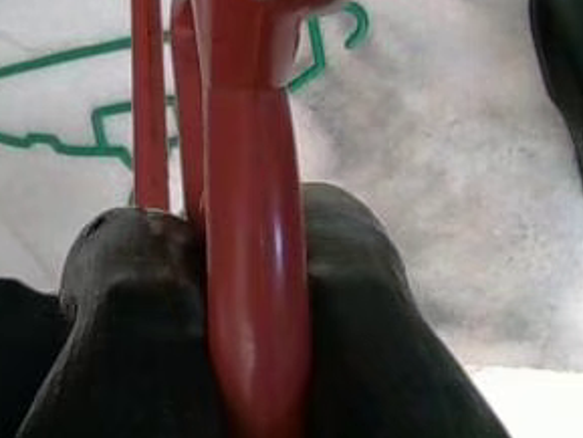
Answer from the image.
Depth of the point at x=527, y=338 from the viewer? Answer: 67.3 centimeters
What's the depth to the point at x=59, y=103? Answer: 67.3 centimeters
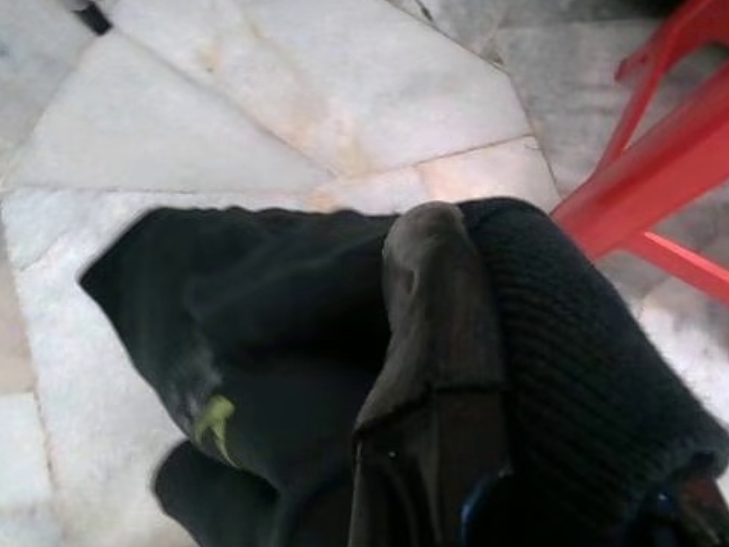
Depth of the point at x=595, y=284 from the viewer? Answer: 7.4 centimeters
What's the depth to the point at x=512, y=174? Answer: 78.4 centimeters
